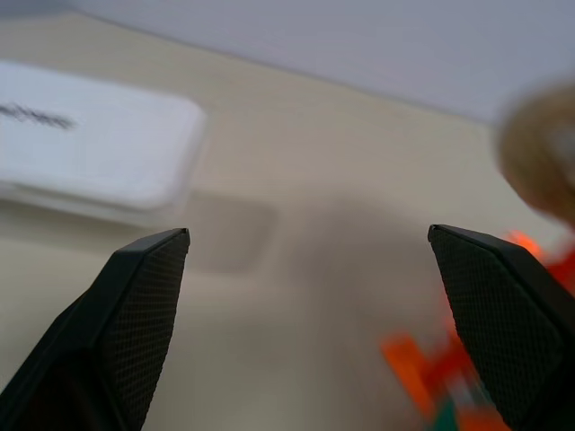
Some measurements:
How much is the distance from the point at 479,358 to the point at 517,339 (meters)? 0.015m
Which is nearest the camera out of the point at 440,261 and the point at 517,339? The point at 517,339
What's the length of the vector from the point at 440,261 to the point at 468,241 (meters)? 0.018m
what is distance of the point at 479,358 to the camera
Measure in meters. 0.078m
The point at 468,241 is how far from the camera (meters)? 0.082m
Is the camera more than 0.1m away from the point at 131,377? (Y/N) N
